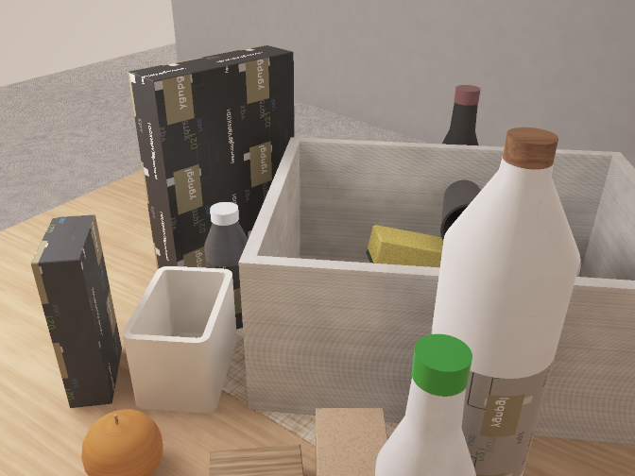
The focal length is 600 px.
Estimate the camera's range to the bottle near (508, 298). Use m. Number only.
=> 0.37
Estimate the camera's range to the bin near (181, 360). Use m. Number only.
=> 0.55
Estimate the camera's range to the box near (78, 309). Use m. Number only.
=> 0.53
